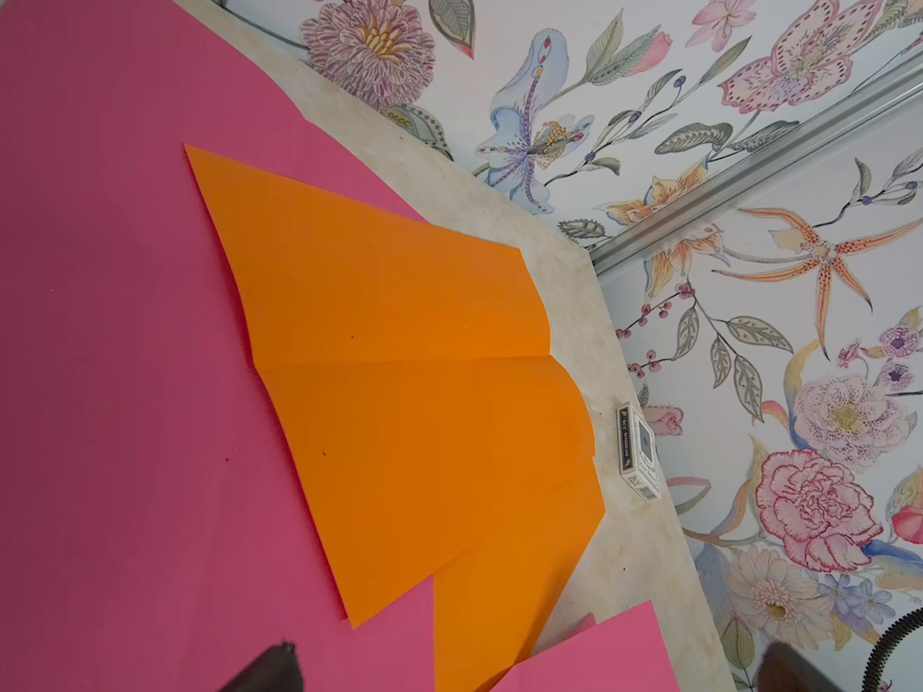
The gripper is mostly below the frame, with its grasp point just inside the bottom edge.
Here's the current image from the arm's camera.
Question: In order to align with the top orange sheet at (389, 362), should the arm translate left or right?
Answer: The top orange sheet at (389, 362)? left.

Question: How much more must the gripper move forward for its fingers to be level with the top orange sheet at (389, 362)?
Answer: 7.4 in.

